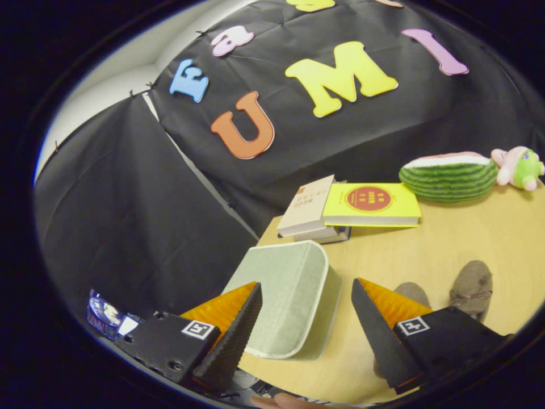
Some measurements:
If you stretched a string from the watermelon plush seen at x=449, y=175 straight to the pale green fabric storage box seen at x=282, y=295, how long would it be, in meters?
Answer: 0.481
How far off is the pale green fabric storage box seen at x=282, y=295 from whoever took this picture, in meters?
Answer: 0.264
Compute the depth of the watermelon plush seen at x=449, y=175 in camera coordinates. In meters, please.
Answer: 0.290
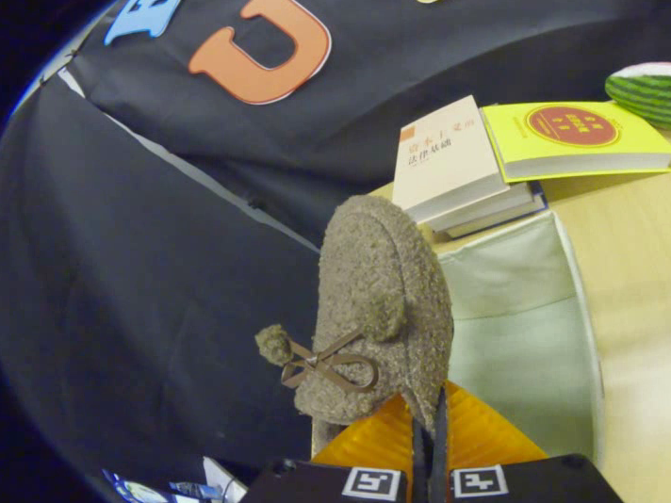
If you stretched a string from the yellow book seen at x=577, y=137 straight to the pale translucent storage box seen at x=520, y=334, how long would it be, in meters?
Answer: 0.315
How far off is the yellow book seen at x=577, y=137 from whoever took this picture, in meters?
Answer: 0.292
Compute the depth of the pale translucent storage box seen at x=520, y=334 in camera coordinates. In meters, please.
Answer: 0.307
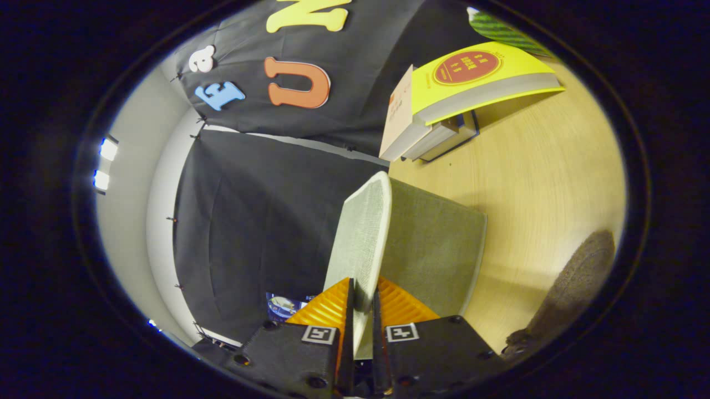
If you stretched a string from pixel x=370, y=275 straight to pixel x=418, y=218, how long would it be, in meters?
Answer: 0.079
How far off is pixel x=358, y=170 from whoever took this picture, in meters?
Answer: 0.949
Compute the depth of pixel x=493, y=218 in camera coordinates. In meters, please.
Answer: 0.203
